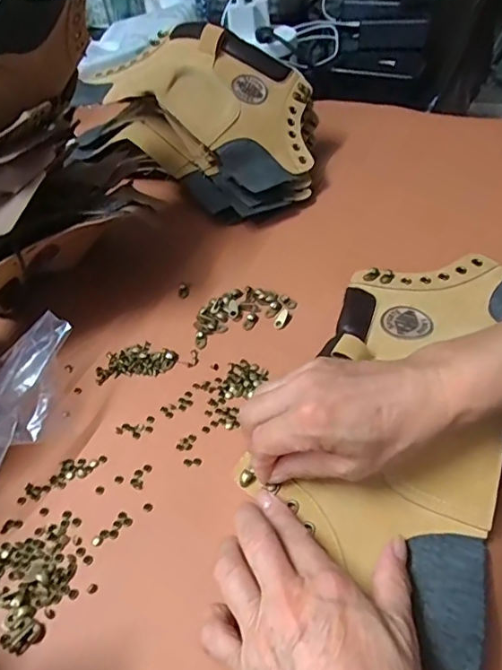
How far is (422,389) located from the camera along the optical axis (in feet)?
0.913

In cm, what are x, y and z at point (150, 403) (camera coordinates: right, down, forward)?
(-7.7, 5.2, 39.0)

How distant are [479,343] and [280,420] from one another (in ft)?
0.390

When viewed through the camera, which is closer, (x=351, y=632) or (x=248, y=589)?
(x=351, y=632)

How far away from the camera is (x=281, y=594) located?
241 mm

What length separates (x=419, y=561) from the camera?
0.286 m

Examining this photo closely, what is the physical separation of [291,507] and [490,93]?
1664 millimetres

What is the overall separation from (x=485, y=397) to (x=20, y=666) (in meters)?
0.285

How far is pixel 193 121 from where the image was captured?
0.505 m

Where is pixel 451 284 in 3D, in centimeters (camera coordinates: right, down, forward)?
(16.9, -4.2, 42.7)

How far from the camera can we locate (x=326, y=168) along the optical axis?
58.0cm

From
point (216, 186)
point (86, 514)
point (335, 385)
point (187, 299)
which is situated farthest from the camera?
point (216, 186)

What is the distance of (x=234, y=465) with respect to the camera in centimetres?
34.4

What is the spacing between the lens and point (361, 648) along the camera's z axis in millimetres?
220

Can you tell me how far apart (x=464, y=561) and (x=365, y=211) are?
0.434 m

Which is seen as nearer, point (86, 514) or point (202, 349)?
point (86, 514)

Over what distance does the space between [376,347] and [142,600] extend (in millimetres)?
233

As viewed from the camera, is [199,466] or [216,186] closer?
[199,466]

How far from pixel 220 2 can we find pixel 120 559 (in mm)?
986

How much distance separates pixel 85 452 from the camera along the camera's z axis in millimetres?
366

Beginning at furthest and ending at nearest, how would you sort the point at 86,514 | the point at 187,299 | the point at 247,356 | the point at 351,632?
the point at 187,299 → the point at 247,356 → the point at 86,514 → the point at 351,632

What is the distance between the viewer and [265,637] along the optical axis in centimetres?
23.3

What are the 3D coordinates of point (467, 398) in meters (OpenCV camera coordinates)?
(0.115, 0.034, 0.272)
